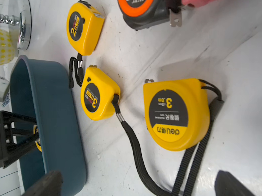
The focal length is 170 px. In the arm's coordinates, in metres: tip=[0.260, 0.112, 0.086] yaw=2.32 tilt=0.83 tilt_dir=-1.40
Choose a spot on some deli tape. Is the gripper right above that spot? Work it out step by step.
Deli tape: pixel (175, 113)
Where the gripper would land: (181, 152)
Offset right in the image ≈ -0.005 m
Offset up in the image ≈ 0.027 m
Image right, in the arm's axes = (cos(yaw), sin(yaw)) = (cos(2.32), sin(2.32)) = (-0.681, 0.732)
Image up, in the arm's axes = (-sin(yaw), cos(yaw)) = (-0.732, -0.681)
Move = offset right · image right + offset up · image up = -0.005 · (-0.681, 0.732) + 0.027 · (-0.732, -0.681) = (-0.016, -0.022) m
Goal = tip + move = (0.260, 0.112) + (-0.016, -0.022) = (0.244, 0.090) m
Length of the move = √((-0.016)² + (-0.022)²) = 0.027 m
Lined up (within 0.02 m)? 0.027 ≥ 0.02, so no
